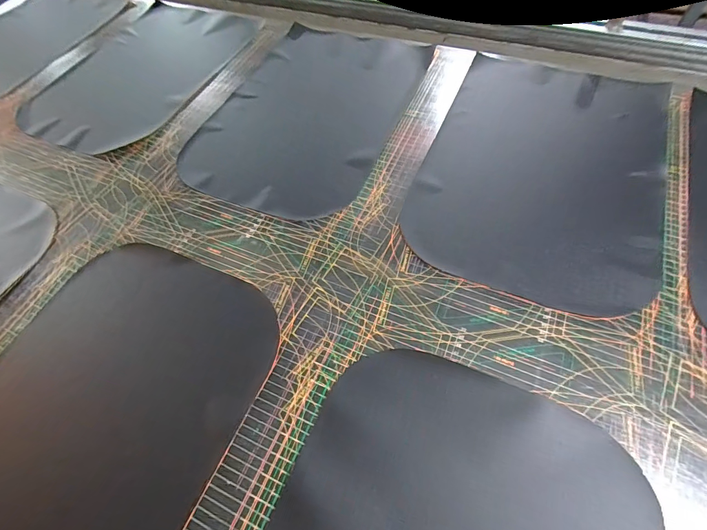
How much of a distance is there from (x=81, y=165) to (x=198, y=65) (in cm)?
34.1

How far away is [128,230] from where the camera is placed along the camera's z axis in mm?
530

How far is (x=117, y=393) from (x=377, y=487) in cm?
31.7

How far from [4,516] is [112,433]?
4.70 inches

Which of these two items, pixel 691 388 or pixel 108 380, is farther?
pixel 108 380

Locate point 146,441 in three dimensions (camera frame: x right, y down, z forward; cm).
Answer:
(-23.1, 19.7, 40.4)

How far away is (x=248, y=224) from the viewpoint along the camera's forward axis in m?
0.521

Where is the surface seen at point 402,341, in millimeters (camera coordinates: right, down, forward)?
(57, 89, 421)

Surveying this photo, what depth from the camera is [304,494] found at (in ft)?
1.164

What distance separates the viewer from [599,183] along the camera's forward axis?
1.688 feet

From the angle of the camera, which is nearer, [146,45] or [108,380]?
[108,380]

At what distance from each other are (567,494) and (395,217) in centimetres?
35.5

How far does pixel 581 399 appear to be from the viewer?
0.374 meters

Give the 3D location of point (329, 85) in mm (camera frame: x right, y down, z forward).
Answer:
(-47, -347, 701)

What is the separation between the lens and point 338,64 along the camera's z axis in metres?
0.715

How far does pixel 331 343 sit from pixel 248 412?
4.58 inches

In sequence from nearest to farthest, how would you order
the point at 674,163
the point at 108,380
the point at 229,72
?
the point at 108,380 → the point at 674,163 → the point at 229,72

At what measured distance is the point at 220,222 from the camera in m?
0.522

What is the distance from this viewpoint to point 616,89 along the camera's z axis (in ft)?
1.963

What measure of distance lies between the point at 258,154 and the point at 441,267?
0.359 m

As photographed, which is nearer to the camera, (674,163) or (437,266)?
(437,266)

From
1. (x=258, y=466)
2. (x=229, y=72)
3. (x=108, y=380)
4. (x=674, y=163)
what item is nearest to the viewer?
(x=258, y=466)

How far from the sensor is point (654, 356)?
0.390 meters
